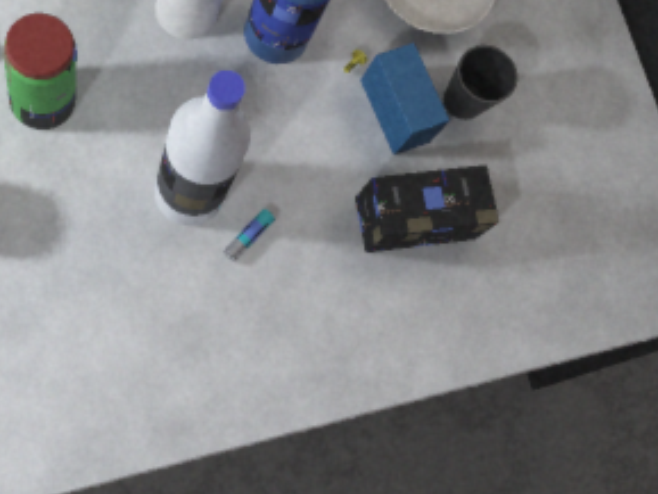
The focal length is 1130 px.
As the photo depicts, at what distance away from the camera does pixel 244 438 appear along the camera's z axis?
1.17 meters

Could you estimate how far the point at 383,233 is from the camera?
1177 millimetres

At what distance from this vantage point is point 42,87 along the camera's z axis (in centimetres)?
108.0

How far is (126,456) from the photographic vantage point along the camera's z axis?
1.14 meters
